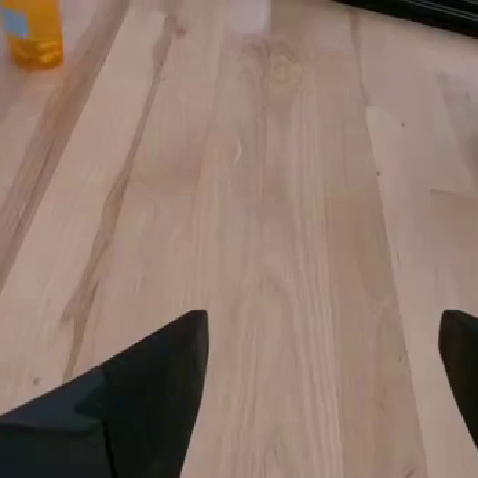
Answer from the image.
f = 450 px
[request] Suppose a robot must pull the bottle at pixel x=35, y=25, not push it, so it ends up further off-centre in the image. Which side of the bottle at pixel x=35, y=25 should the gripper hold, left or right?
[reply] left
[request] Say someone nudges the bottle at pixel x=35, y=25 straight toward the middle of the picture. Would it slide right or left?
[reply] right
